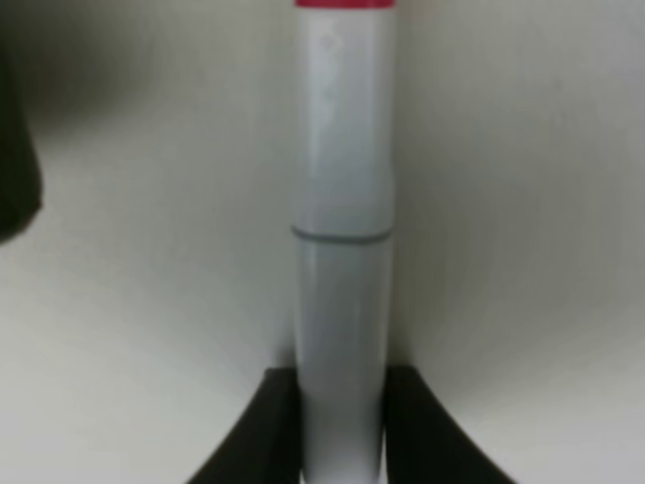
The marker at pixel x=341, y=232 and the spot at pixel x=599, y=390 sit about 7.2 cm from each other.
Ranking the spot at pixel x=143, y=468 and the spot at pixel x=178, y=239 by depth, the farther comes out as the spot at pixel x=143, y=468.
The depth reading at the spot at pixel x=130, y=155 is 10.9 cm.
